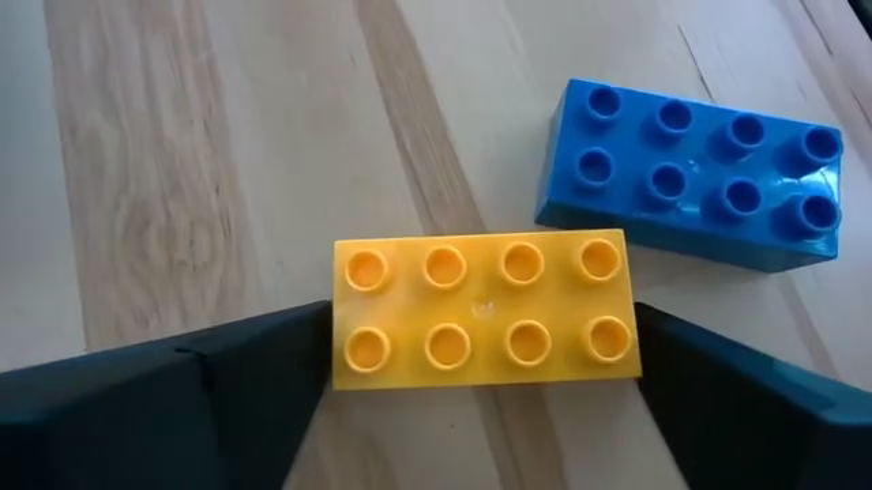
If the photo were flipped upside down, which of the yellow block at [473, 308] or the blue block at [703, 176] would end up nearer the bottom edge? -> The blue block.
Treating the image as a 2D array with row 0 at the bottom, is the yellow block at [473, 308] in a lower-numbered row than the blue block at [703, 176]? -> Yes.
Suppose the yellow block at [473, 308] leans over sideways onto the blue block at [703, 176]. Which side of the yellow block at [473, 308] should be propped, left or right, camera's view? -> Right.
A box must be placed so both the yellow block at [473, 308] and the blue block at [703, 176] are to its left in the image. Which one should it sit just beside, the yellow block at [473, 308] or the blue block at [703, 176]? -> The blue block.
